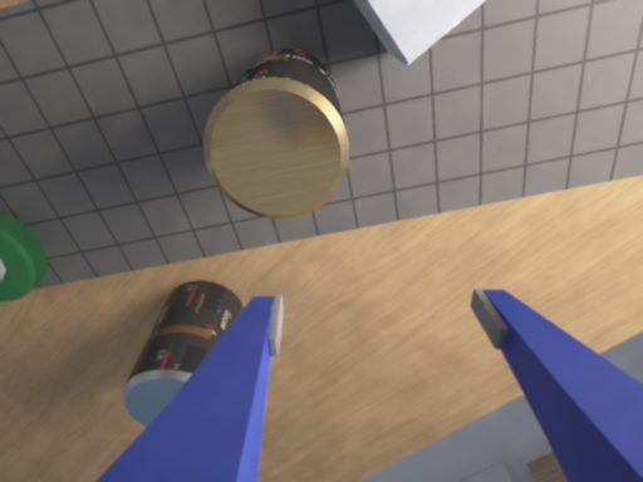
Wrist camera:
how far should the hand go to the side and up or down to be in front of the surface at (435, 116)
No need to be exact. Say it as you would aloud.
right seventy-one millimetres, up eighteen millimetres
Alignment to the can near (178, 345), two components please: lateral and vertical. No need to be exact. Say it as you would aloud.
left one hundred twenty millimetres, down one hundred thirty-four millimetres
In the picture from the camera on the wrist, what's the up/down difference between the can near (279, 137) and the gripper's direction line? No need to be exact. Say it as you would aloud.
up thirty millimetres
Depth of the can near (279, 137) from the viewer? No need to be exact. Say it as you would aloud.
one hundred sixty-seven millimetres
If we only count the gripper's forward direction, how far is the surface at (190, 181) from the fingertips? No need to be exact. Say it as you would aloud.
two hundred four millimetres
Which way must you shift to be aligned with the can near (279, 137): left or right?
left
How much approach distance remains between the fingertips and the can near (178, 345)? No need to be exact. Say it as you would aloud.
one hundred twenty-seven millimetres
